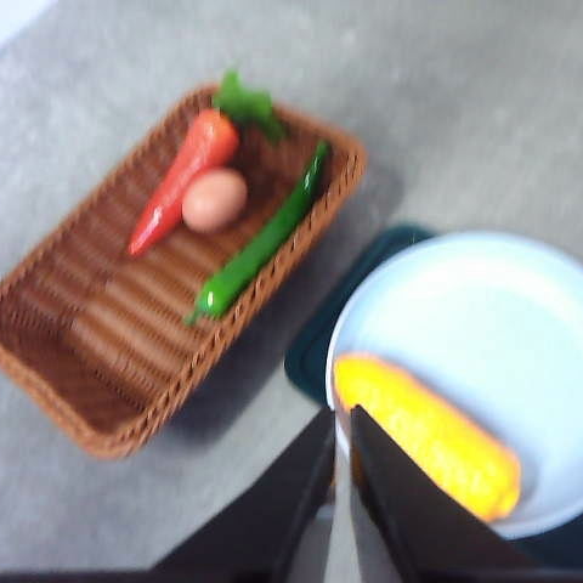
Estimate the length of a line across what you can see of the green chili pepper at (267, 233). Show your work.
Real size: about 15.0 cm
Edges: (202, 315), (320, 169)
Apparent size = sqrt((320 - 202)^2 + (315 - 169)^2) = 188 px
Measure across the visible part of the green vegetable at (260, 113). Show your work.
Real size: about 7.2 cm
Edges: (219, 86), (284, 129)
Apparent size = sqrt((284 - 219)^2 + (129 - 86)^2) = 78 px
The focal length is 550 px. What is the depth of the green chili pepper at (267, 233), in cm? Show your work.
Depth = focal length * real size / apparent size = 550 * 15.0 / 188 = 43.9 cm
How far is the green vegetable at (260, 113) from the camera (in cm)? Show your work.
Depth = focal length * real size / apparent size = 550 * 7.2 / 78 = 50.8 cm
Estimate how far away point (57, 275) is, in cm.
45.9
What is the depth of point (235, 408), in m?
0.413
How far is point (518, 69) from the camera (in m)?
0.525
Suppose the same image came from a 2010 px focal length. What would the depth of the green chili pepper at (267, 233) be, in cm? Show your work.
Depth = focal length * real size / apparent size = 2010 * 15.0 / 188 = 160.4 cm
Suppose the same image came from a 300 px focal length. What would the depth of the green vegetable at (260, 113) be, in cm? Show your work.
Depth = focal length * real size / apparent size = 300 * 7.2 / 78 = 27.7 cm
